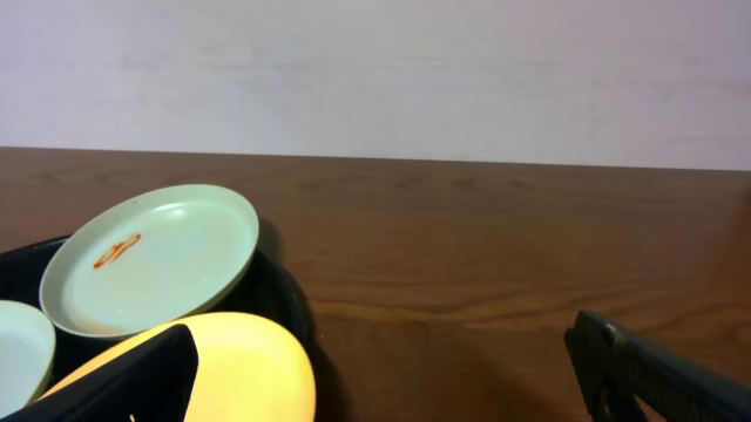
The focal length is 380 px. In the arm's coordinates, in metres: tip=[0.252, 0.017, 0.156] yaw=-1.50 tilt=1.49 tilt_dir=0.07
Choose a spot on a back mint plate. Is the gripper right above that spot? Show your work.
Back mint plate: at (154, 258)
Spot straight below the gripper: below the picture
Offset right in the picture ≈ -0.206 m
Offset up in the picture ≈ 0.223 m
Picture right, in the arm's axes = (cos(yaw), sin(yaw)) = (cos(-1.50), sin(-1.50)) = (0.071, -0.997)
Picture up, in the arm's axes = (-sin(yaw), cos(yaw)) = (0.997, 0.071)
Move = offset right * picture right + offset up * picture up = -0.206 * (0.071, -0.997) + 0.223 * (0.997, 0.071) = (0.208, 0.221) m
Target = tip + move = (0.252, 0.017) + (0.208, 0.221) = (0.460, 0.238) m
Distance to move = sqrt(0.208^2 + 0.221^2) = 0.303 m
Lined up (within 0.02 m)? 0.303 >= 0.02, so no
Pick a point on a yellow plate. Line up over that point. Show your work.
Yellow plate: at (235, 363)
Spot straight below the gripper: below the picture
Offset right in the picture ≈ -0.091 m
Offset up in the picture ≈ 0.107 m
Picture right, in the arm's axes = (cos(yaw), sin(yaw)) = (cos(-1.50), sin(-1.50)) = (0.071, -0.997)
Picture up, in the arm's axes = (-sin(yaw), cos(yaw)) = (0.997, 0.071)
Move = offset right * picture right + offset up * picture up = -0.091 * (0.071, -0.997) + 0.107 * (0.997, 0.071) = (0.100, 0.098) m
Target = tip + move = (0.252, 0.017) + (0.100, 0.098) = (0.352, 0.115) m
Distance to move = sqrt(0.100^2 + 0.098^2) = 0.140 m
Lined up to begin with (within 0.02 m)? 0.140 >= 0.02, so no
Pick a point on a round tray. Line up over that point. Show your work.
Round tray: at (288, 306)
Spot straight below the gripper: below the picture
Offset right in the picture ≈ -0.068 m
Offset up in the picture ≈ 0.167 m
Picture right, in the arm's axes = (cos(yaw), sin(yaw)) = (cos(-1.50), sin(-1.50)) = (0.071, -0.997)
Picture up, in the arm's axes = (-sin(yaw), cos(yaw)) = (0.997, 0.071)
Move = offset right * picture right + offset up * picture up = -0.068 * (0.071, -0.997) + 0.167 * (0.997, 0.071) = (0.162, 0.080) m
Target = tip + move = (0.252, 0.017) + (0.162, 0.080) = (0.414, 0.097) m
Distance to move = sqrt(0.162^2 + 0.080^2) = 0.181 m
Lined up to begin with (within 0.02 m)? 0.181 >= 0.02, so no
